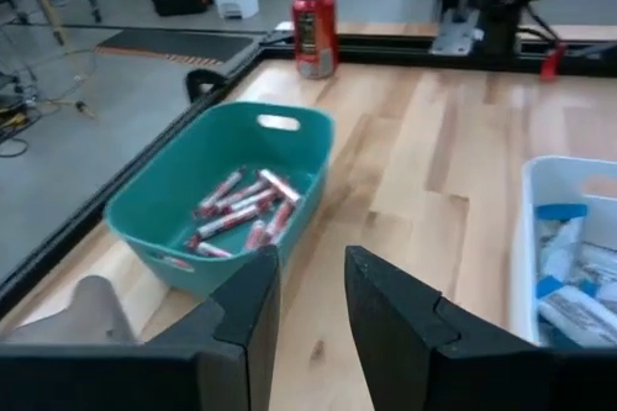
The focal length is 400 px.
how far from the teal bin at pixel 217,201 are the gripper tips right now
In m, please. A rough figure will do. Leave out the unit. 0.31
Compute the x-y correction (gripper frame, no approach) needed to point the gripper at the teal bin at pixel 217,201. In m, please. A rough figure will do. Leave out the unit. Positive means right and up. -0.07, -0.10
